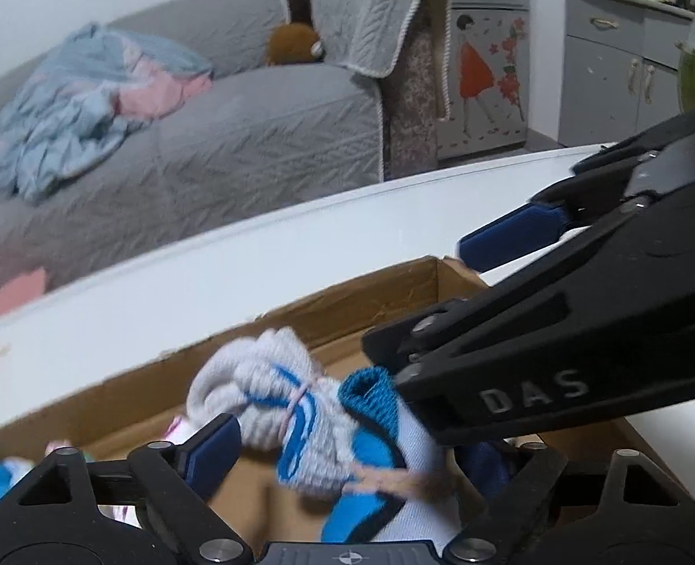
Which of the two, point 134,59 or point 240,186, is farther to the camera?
point 134,59

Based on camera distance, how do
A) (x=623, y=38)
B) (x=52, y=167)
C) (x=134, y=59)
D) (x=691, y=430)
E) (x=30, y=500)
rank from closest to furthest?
1. (x=30, y=500)
2. (x=691, y=430)
3. (x=52, y=167)
4. (x=623, y=38)
5. (x=134, y=59)

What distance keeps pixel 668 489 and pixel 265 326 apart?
18.8cm

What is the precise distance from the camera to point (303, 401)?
17.1 centimetres

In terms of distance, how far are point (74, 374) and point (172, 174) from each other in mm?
768

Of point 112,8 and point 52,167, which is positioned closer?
point 52,167

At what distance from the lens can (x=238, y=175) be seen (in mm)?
992

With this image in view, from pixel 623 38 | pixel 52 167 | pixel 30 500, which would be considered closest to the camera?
pixel 30 500

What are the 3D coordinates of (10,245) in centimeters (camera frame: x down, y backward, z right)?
(-11.9, -81.9, -83.9)

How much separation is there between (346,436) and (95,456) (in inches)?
5.81

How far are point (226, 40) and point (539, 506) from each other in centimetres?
155.7

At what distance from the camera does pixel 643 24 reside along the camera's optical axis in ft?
2.747

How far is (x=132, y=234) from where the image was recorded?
95.6 centimetres

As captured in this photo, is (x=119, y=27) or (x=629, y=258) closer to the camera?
(x=629, y=258)

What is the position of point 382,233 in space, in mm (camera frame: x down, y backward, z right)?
(-40, -344, 28)

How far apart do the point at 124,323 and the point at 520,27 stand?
1.575 meters

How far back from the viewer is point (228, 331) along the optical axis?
20.7 centimetres

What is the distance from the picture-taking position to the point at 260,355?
0.184 m

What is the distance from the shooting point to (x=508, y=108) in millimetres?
1435

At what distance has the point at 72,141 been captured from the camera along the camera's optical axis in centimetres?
86.5

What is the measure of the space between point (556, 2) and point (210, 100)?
1181 millimetres

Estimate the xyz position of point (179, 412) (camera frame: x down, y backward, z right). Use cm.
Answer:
(6.6, -20.4, -8.8)

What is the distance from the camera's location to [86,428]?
0.621 ft
